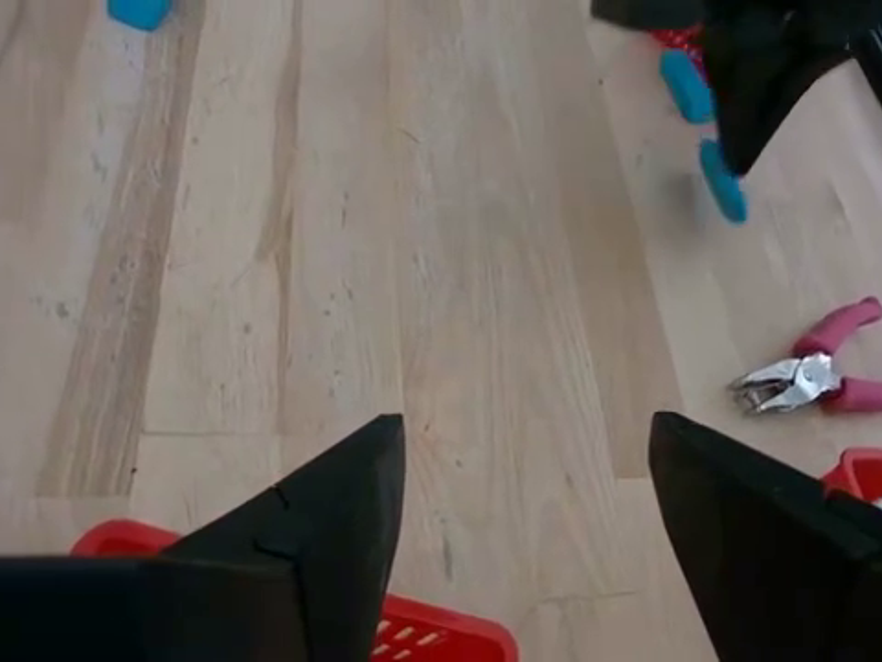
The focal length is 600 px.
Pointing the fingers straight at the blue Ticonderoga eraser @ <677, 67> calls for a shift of 13.1 centimetres right and 8.3 centimetres up.
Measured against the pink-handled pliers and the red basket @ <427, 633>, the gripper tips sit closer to the red basket.
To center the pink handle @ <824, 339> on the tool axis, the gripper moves 18.2 centimetres right and 6.1 centimetres down.
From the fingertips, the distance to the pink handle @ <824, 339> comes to 28.1 centimetres.
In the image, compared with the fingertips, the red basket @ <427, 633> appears lower.
